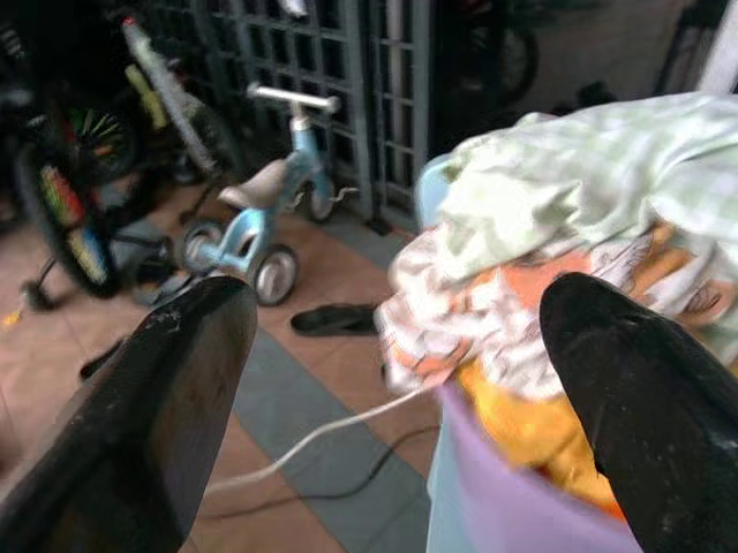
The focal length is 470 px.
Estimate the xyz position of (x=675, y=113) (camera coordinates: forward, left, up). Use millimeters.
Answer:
(356, -231, 122)

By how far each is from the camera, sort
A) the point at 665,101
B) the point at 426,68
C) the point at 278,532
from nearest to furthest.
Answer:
the point at 665,101 → the point at 278,532 → the point at 426,68

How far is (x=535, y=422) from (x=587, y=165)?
0.200m

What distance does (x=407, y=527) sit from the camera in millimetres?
879

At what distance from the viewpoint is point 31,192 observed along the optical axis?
1071mm

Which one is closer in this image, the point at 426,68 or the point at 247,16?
the point at 426,68

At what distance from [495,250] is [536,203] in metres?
0.047

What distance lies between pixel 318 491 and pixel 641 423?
0.972 meters

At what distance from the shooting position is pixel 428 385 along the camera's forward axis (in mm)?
401

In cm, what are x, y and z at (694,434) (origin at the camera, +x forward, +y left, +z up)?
(5.9, -4.1, -2.1)

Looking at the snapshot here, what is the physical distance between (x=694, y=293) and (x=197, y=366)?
1.025ft

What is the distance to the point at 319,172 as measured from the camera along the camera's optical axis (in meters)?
1.426

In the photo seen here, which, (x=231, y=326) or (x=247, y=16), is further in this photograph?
(x=247, y=16)

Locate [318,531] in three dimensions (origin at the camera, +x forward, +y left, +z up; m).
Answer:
(0.888, 0.103, -0.497)

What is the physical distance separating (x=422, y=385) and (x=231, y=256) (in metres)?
1.030

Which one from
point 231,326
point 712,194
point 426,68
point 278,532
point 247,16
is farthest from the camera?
point 247,16

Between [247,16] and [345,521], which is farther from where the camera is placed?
[247,16]

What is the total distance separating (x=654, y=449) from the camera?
0.067 m

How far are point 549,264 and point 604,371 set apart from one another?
0.281 m

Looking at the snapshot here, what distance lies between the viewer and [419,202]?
1.979 ft

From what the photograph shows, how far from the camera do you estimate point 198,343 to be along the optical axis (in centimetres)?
7.2

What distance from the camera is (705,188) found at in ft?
0.960

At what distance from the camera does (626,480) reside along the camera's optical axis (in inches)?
2.97
